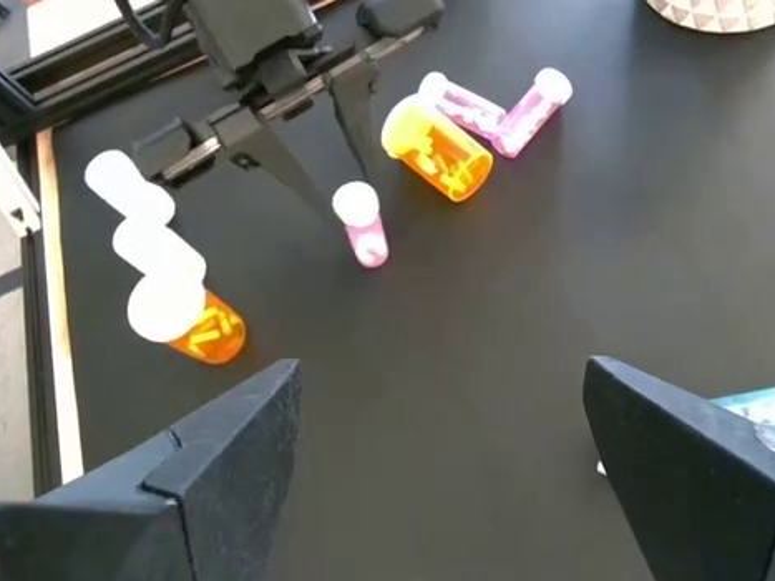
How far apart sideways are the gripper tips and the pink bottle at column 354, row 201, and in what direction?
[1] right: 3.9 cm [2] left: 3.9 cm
2
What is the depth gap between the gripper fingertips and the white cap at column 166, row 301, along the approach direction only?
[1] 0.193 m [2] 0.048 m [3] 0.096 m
1
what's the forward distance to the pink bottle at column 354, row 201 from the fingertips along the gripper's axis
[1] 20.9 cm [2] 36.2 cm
1
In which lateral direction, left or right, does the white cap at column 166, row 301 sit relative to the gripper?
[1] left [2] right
1
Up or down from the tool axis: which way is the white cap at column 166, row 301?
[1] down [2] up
1
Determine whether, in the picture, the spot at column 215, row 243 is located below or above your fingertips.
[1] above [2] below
1
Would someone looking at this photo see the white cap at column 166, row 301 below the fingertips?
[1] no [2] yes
1
